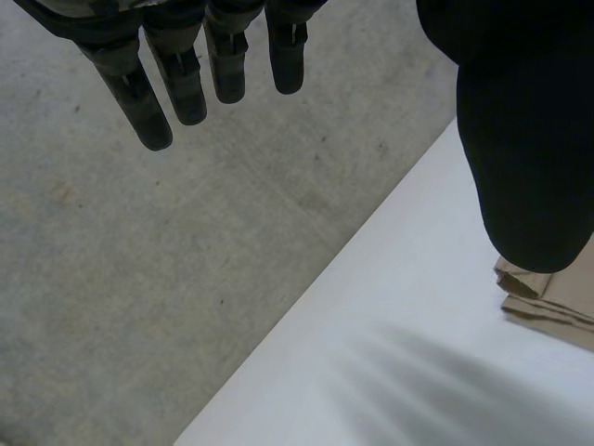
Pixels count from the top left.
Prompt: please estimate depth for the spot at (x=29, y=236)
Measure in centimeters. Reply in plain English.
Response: From where the picture was taken, the spot at (x=29, y=236) is about 55.8 cm away.

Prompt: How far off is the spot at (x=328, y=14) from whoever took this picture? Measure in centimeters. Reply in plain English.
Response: The spot at (x=328, y=14) appears at a camera distance of 70.1 cm.

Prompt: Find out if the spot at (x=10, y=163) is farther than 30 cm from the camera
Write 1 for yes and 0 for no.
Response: 1

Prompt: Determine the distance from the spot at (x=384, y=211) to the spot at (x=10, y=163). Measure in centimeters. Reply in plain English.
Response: Straight-line distance, the spot at (x=384, y=211) to the spot at (x=10, y=163): 60.9 cm.

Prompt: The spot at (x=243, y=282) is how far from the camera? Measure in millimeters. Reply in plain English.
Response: The range from the camera to the spot at (x=243, y=282) is 640 mm.

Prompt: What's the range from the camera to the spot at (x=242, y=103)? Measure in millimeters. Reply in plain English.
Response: The estimated depth of the spot at (x=242, y=103) from the camera is 652 mm.

